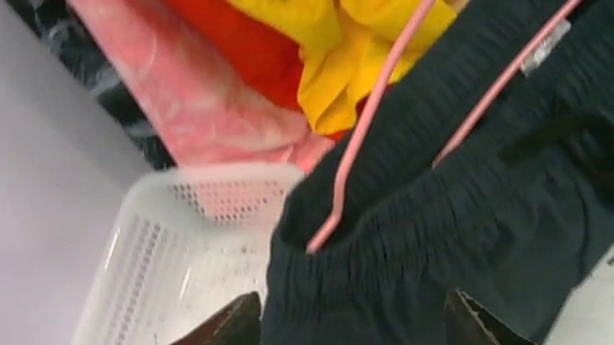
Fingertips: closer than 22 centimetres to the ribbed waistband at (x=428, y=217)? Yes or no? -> Yes.
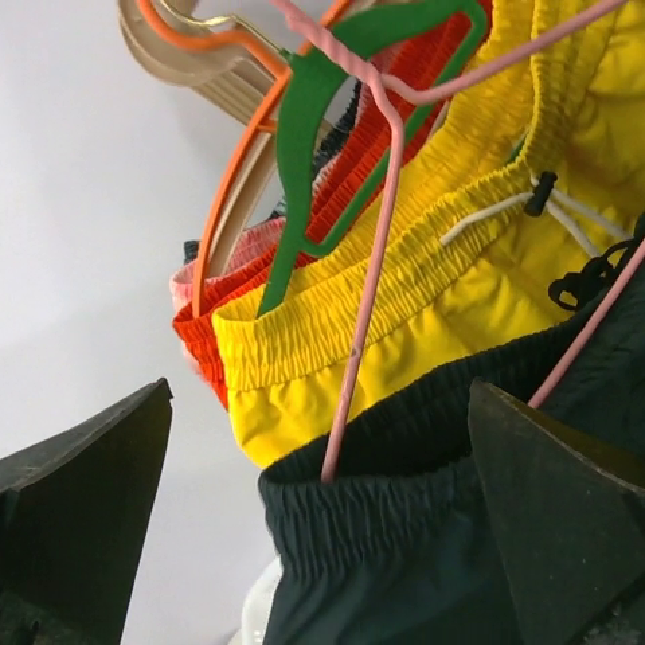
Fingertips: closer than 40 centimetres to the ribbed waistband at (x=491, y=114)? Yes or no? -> Yes.
